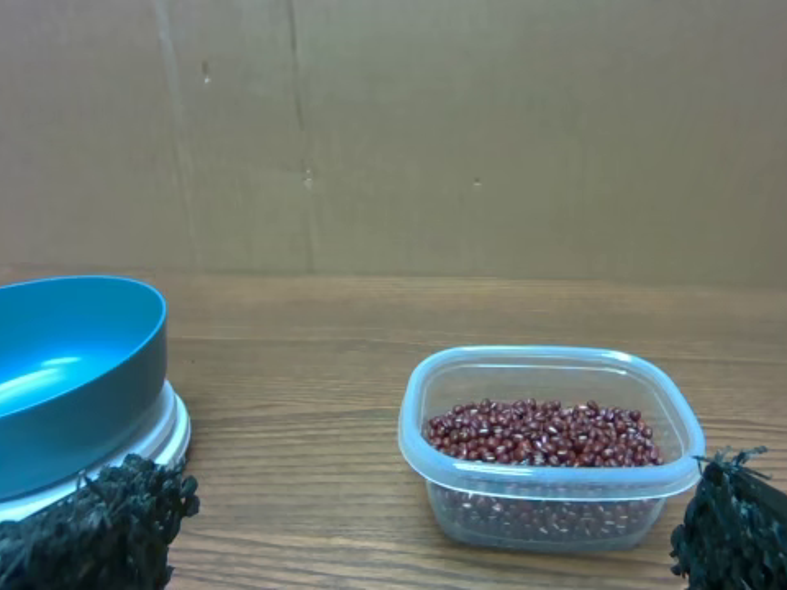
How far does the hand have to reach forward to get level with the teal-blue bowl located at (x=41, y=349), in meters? 0.247 m
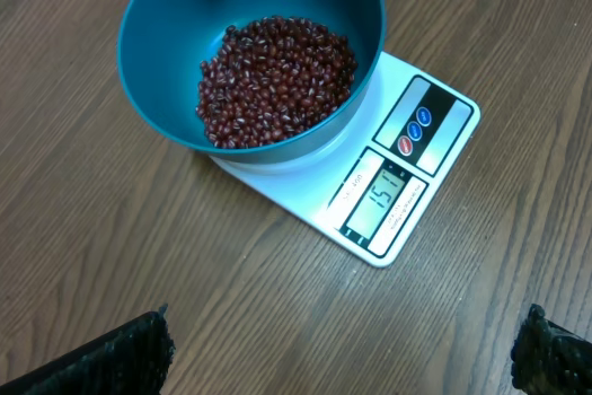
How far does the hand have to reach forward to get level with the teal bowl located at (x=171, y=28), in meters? 0.219 m
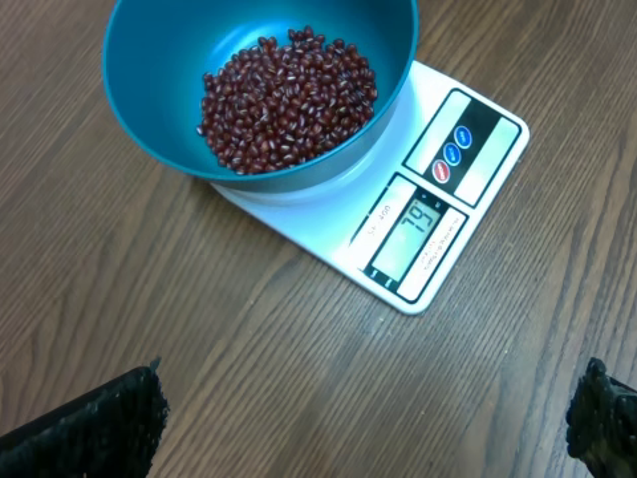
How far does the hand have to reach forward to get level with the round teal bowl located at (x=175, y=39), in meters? 0.224 m
